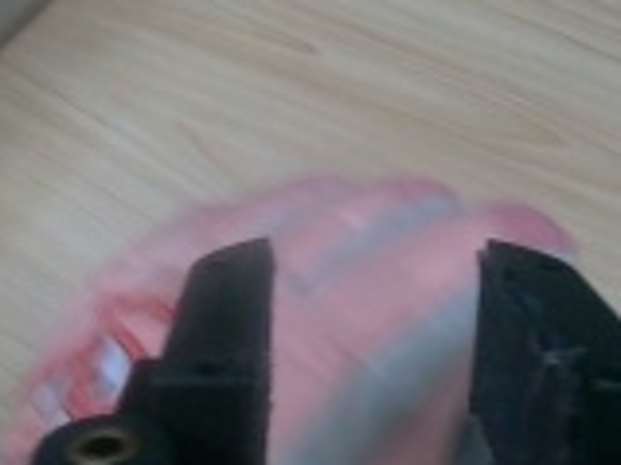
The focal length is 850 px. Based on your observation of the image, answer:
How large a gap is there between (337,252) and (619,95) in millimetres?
184

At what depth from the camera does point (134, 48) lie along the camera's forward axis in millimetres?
339

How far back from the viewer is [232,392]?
0.07 m

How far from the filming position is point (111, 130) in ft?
1.03

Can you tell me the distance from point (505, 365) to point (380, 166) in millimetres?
215

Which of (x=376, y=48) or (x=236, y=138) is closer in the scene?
(x=236, y=138)

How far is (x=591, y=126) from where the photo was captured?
0.31 metres

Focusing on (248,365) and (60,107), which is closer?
(248,365)

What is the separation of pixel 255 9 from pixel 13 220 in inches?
5.17

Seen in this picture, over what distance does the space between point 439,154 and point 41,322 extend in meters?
0.15

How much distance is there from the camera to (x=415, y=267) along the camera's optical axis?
0.17 meters

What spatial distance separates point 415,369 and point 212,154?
16.5 centimetres

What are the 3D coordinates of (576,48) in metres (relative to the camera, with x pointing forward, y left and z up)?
(0.331, -0.101, 0.070)

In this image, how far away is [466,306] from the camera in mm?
170

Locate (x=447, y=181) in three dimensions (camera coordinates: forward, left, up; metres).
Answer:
(0.296, -0.047, 0.017)

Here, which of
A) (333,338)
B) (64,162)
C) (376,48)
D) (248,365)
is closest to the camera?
(248,365)

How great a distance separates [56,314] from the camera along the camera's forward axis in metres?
0.27

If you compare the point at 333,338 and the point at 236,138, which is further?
the point at 236,138

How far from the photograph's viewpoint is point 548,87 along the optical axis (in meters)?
0.32

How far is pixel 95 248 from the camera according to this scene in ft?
0.93

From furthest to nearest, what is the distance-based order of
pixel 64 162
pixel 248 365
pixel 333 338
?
pixel 64 162
pixel 333 338
pixel 248 365

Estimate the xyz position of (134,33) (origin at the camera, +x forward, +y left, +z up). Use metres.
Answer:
(0.344, 0.071, 0.080)
